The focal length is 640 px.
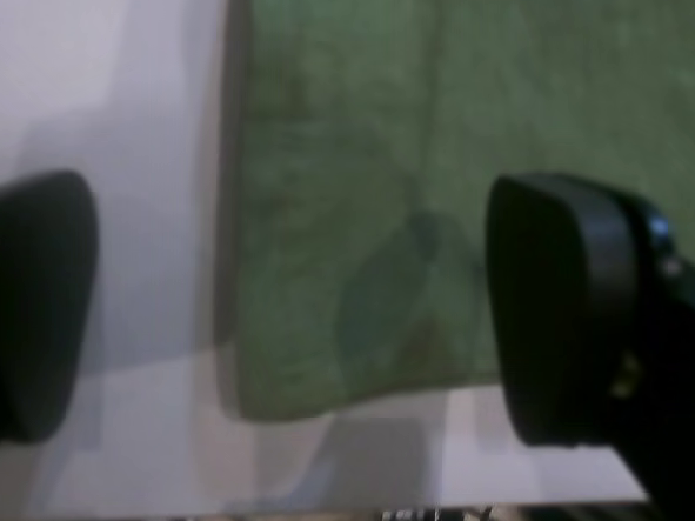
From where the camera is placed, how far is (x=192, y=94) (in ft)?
0.396

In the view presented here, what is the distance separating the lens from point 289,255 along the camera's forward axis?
0.417ft

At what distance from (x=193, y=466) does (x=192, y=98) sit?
73 millimetres

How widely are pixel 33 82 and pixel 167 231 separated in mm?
37

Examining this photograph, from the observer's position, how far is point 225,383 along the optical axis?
12.8 centimetres

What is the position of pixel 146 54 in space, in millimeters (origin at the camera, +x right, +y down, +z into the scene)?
(-38, -39, 118)

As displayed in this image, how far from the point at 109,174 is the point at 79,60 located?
22mm

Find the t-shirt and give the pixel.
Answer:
(363, 322)

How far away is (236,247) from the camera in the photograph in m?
0.125

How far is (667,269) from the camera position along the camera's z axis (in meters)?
0.072

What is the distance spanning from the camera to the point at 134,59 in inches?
4.64

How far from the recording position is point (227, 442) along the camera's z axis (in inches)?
5.07

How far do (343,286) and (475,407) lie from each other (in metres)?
0.039

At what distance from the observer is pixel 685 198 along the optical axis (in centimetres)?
14.9

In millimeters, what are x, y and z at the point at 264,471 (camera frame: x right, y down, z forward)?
(-17, 43, 131)
